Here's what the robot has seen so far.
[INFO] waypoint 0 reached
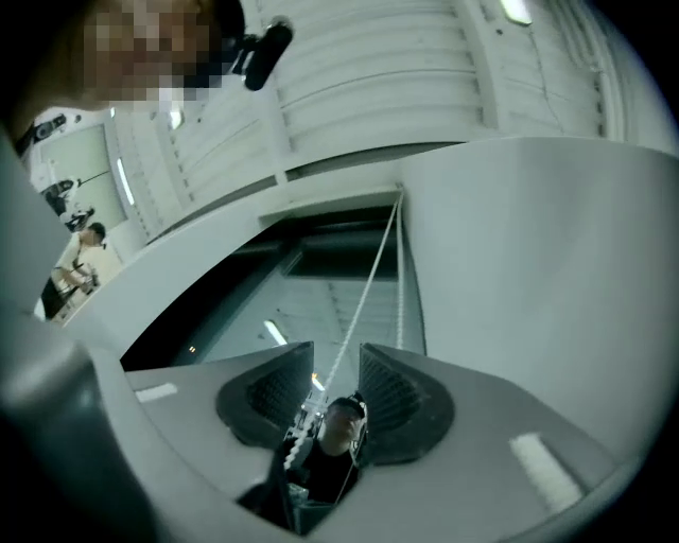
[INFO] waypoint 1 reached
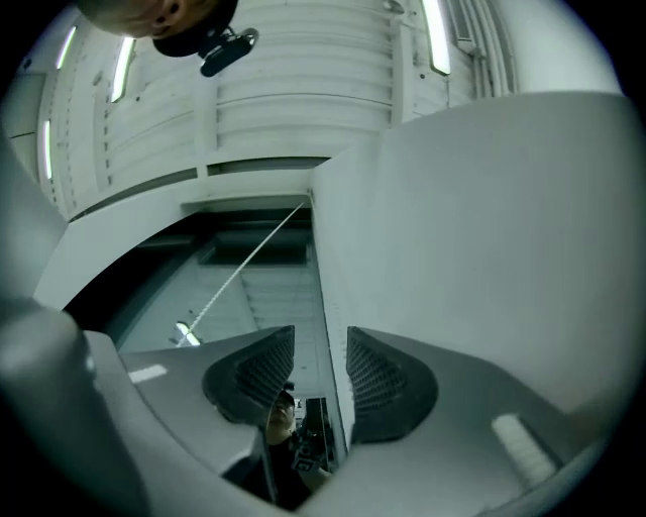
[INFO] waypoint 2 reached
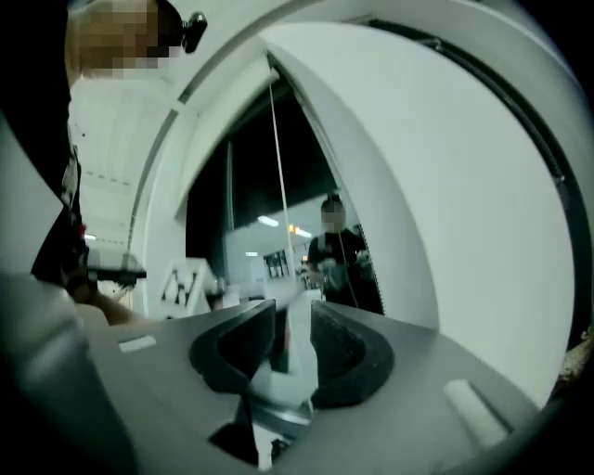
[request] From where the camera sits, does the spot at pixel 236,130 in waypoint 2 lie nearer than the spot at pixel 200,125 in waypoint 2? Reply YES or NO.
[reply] NO
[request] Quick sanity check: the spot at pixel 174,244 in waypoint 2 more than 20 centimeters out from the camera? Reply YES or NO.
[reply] YES
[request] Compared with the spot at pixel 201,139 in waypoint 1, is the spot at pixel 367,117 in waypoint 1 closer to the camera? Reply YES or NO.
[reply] NO
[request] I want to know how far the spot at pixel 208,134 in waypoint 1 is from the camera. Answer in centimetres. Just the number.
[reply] 84.8
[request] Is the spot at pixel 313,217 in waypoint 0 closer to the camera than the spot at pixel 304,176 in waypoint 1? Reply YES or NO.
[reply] NO
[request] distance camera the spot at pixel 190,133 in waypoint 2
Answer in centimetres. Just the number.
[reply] 76.4
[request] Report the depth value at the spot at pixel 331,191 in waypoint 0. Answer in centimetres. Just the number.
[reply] 99.8
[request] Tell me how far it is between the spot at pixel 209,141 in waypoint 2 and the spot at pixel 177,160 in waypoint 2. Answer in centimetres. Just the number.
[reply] 32.7
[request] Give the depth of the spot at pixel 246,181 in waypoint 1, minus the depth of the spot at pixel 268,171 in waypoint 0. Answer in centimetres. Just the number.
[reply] -17.4
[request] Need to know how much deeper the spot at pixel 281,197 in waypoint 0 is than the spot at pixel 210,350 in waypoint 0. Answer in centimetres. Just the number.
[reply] 49.3
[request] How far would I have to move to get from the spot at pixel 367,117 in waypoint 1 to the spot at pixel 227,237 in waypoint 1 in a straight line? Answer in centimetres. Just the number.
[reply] 149.2
